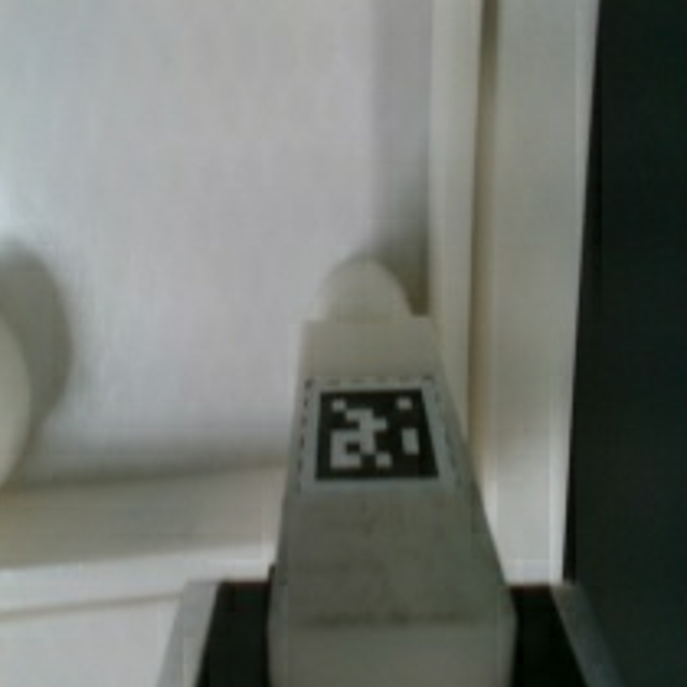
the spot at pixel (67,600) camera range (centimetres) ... 13.6
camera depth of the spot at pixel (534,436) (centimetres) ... 13.1
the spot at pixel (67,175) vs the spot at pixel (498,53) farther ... spot at pixel (67,175)
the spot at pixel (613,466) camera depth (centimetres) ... 16.2
